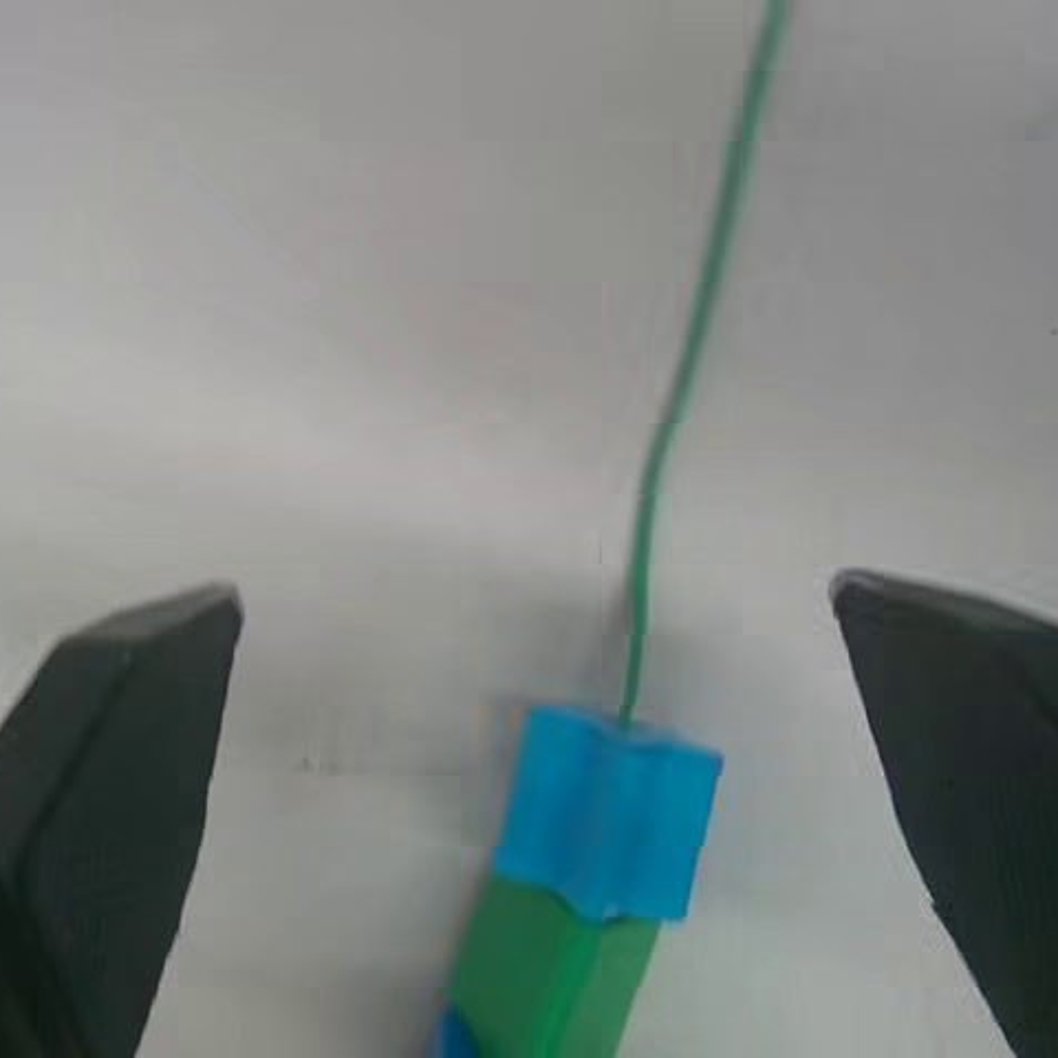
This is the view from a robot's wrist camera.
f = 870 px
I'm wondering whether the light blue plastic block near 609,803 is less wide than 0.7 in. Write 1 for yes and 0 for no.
0

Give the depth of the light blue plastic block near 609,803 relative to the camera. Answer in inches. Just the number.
5.2

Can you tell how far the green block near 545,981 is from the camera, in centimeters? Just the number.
13.4

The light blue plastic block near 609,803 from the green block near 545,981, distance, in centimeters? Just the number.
3.0

